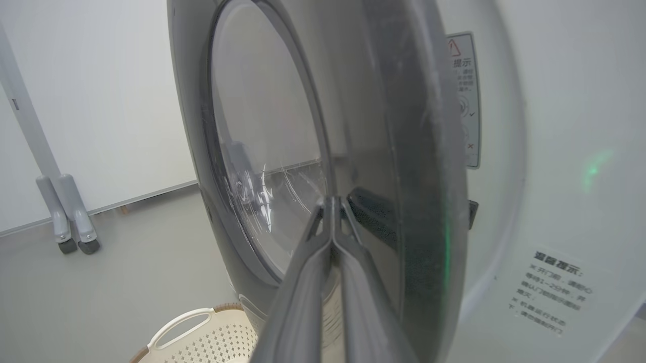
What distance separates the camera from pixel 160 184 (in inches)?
45.05

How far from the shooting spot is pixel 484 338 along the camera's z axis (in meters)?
0.170

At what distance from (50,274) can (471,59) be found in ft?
3.889

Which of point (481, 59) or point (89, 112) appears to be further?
point (89, 112)

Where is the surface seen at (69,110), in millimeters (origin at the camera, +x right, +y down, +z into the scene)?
(-934, -330, 878)

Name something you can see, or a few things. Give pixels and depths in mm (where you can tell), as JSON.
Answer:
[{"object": "castered stand", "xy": [70, 221], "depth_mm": 917}, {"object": "door", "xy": [404, 152]}]

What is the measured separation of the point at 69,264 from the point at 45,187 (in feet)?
0.987

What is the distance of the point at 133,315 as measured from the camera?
626 mm

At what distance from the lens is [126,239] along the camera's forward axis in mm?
921

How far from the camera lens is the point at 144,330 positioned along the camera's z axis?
23.21 inches

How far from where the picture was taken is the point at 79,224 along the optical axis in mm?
893

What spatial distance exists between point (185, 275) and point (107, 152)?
66.1cm

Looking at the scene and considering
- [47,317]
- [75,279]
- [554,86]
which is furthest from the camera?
[75,279]

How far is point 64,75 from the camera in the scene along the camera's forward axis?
0.839 metres

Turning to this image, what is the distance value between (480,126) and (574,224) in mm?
69

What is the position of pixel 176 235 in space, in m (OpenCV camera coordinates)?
(-0.558, 0.139, 0.943)

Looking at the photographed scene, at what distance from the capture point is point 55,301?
660 mm

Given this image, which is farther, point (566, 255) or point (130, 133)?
point (130, 133)
